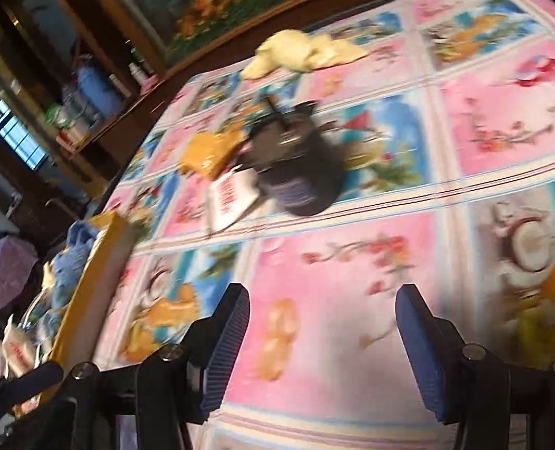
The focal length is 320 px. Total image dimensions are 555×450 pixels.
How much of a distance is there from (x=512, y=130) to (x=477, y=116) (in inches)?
1.36

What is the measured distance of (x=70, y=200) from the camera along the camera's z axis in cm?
331.7

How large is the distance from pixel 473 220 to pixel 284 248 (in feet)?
0.42

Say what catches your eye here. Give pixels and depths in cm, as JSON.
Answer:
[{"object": "orange pouch", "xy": [209, 154], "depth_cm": 34.7}]

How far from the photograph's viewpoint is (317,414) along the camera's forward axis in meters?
0.14

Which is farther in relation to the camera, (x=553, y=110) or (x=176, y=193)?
(x=176, y=193)

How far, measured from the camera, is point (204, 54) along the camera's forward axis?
1.27 m

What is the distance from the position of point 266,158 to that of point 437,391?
0.17m

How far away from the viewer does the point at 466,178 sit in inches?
6.83

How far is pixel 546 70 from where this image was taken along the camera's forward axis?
0.16 meters

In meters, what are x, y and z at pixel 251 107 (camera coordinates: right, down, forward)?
(-0.039, -0.163, 0.427)

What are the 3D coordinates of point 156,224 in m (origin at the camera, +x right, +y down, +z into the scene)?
(-0.145, 0.001, 0.365)

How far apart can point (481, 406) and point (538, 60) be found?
26.7 centimetres

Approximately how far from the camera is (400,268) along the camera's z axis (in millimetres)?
167

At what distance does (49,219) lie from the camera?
3.12 meters

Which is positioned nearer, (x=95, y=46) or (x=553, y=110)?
(x=553, y=110)

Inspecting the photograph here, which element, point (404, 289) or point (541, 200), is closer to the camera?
point (404, 289)

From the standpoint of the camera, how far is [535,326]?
0.345ft
